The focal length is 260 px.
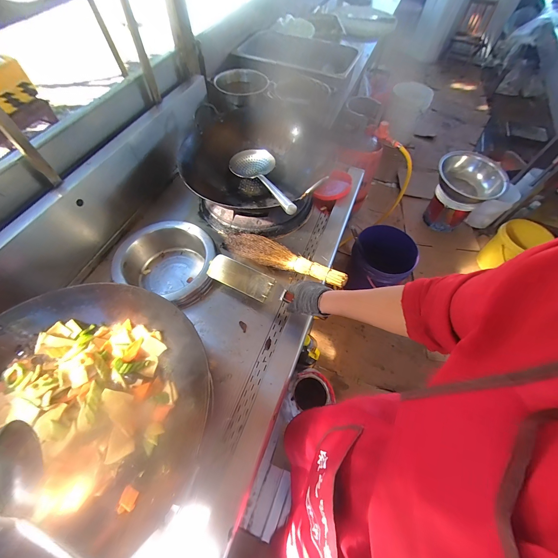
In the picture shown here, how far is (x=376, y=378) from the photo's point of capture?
4.307ft

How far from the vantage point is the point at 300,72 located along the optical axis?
1.032m

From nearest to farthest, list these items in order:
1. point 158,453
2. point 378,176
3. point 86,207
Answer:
1. point 158,453
2. point 86,207
3. point 378,176

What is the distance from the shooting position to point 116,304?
0.593 metres

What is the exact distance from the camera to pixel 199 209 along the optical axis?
0.941 metres

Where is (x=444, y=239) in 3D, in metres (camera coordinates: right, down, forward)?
(1.072, -0.254, 1.710)

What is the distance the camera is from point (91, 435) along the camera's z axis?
0.491 metres

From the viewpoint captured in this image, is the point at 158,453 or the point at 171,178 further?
the point at 171,178

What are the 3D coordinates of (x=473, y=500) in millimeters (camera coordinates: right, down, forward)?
(127, 145, 172)

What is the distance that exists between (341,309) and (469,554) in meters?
0.380

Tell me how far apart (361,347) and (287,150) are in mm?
1008

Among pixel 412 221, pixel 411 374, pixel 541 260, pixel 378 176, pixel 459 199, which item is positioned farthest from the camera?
pixel 378 176

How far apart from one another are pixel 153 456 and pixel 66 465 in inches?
5.70

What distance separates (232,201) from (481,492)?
839mm

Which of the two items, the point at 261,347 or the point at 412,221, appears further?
the point at 412,221

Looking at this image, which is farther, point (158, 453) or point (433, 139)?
point (433, 139)

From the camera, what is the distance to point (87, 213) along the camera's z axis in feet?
2.950

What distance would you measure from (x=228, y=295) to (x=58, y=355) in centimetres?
40.4

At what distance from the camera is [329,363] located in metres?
1.329

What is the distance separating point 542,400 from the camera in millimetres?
161

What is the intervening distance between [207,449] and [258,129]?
105.2cm

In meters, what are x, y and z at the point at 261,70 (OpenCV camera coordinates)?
(-0.073, -0.859, 1.084)

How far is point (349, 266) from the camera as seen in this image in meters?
1.224
